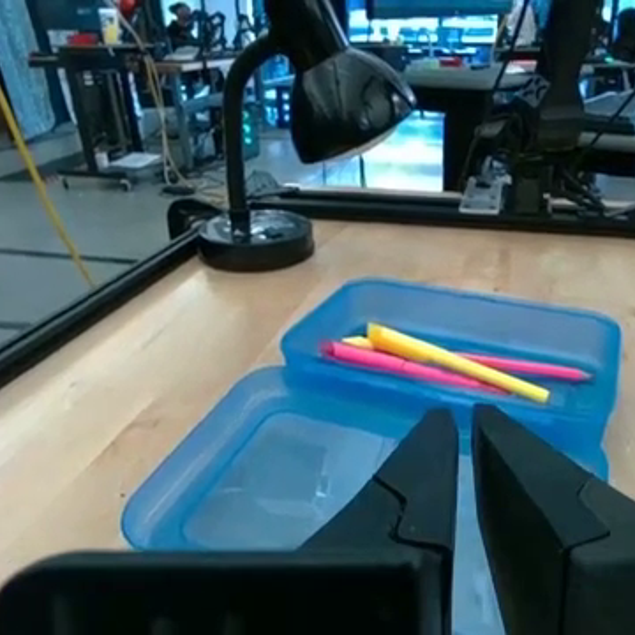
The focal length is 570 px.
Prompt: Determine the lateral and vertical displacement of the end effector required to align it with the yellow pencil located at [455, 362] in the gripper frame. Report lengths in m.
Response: right 0.026 m, down 0.108 m

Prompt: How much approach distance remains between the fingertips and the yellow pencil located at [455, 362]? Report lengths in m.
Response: 0.273 m

